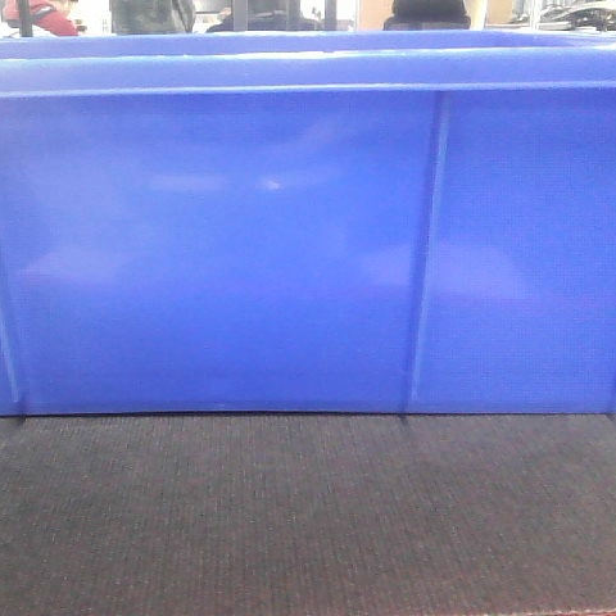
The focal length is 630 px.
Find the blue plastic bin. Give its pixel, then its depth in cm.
(343, 221), 27.4 cm
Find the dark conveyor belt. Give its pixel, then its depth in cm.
(436, 511), 25.7 cm
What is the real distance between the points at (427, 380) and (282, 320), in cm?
8.0
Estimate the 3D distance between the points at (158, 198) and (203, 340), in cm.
7.1
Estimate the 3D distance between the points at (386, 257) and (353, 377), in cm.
6.4
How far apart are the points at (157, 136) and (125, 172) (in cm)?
2.1
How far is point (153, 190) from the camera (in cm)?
27.0
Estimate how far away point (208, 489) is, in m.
0.276
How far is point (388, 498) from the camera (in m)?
0.267
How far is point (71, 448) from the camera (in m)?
0.304
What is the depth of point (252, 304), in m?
0.292
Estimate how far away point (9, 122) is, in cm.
26.3
